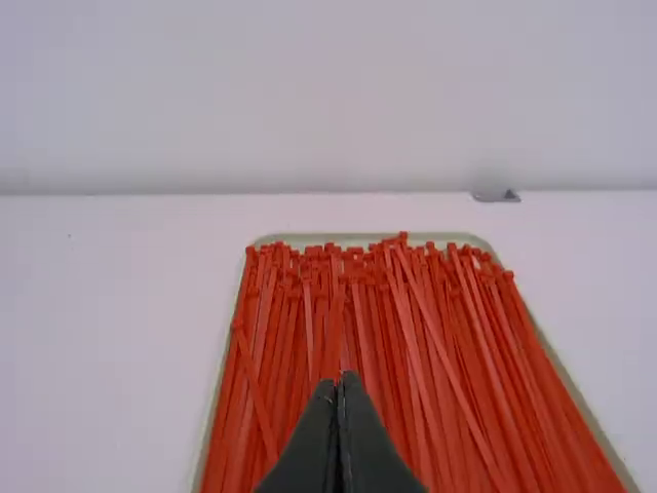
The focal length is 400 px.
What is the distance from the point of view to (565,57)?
50.0 centimetres

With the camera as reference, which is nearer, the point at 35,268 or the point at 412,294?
the point at 412,294

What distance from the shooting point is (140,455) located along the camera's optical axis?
25.2cm

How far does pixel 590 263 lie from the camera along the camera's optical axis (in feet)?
1.42

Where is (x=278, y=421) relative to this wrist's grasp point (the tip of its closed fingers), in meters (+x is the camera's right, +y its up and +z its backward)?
(-0.040, -0.080, -0.173)

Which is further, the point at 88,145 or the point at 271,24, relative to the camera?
the point at 88,145

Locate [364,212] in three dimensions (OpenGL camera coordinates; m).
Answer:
(0.035, 0.049, -0.515)

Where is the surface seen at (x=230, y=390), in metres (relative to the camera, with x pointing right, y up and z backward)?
(-0.077, -0.101, -0.288)

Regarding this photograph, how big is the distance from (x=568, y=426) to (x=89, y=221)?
530mm

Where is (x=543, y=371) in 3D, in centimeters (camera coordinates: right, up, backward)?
(15.8, -9.3, -30.5)

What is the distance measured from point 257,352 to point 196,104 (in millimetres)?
350

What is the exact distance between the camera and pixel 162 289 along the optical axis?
384 mm

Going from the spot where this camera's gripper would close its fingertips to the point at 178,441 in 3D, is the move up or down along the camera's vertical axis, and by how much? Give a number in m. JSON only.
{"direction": "down", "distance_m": 0.090}

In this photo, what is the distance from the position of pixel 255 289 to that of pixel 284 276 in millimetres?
32

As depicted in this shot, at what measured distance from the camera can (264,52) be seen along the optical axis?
1.573 ft

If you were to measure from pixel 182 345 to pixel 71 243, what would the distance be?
223mm

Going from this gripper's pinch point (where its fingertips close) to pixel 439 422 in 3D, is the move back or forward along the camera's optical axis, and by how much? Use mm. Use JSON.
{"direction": "forward", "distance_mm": 178}

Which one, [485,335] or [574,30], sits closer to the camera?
[485,335]

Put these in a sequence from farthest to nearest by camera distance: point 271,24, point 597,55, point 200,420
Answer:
1. point 597,55
2. point 271,24
3. point 200,420

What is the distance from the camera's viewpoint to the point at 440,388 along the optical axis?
0.952 feet

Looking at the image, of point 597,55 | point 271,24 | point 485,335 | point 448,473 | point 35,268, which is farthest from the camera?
point 597,55

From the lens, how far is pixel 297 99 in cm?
51.2

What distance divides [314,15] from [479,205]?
0.31 metres

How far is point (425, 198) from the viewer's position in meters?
0.55

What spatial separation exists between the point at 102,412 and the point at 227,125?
37.3cm

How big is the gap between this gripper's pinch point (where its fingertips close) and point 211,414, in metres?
0.21

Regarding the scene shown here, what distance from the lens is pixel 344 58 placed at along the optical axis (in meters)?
0.49
